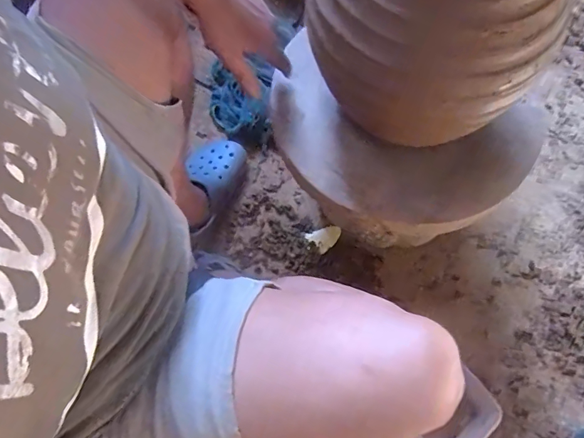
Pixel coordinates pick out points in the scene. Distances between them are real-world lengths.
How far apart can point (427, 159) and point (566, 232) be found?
42.3 cm

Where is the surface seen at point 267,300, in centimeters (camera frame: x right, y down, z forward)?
(-2.4, 8.5, 45.7)

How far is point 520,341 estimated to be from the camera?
29.79 inches

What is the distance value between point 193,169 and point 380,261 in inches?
15.42

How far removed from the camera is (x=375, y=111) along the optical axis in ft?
1.615

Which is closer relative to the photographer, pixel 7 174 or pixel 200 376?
pixel 7 174

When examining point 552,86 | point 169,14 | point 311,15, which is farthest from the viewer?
point 552,86

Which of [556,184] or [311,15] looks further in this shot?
[556,184]

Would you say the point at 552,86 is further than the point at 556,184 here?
Yes

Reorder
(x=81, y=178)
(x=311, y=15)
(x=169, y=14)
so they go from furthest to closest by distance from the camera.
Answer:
(x=169, y=14), (x=311, y=15), (x=81, y=178)

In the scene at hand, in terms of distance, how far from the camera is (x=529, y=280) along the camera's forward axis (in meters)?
0.798

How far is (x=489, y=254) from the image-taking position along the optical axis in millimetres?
825

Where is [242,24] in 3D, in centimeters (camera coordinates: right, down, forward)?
(-5.4, -22.0, 51.2)

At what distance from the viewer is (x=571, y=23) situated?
101.4 centimetres

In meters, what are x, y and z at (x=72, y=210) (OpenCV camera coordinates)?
(-0.139, -0.005, 0.292)

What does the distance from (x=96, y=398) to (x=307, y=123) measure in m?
0.439

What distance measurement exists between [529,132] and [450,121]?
0.237 metres

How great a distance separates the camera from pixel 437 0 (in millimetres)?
385

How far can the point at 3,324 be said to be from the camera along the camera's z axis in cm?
23.4

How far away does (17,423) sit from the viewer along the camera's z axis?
252 mm

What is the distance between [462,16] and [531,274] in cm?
59.0

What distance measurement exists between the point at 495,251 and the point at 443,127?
43.9 cm

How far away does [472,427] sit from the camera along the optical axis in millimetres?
633
